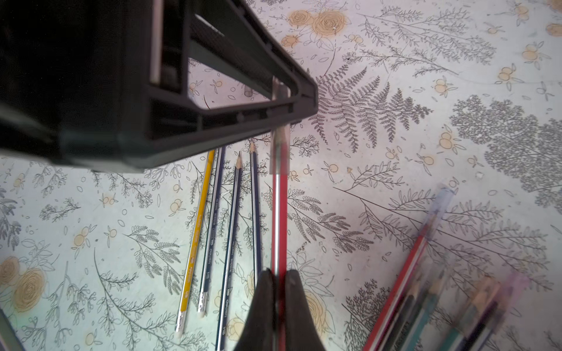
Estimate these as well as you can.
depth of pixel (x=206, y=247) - 18.8 cm
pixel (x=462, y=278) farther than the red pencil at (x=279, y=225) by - 6.6 cm
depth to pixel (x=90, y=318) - 19.1 cm
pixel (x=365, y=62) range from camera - 23.4 cm
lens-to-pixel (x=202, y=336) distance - 17.2 cm
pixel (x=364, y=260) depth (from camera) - 17.1 cm
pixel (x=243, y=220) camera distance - 19.7 cm
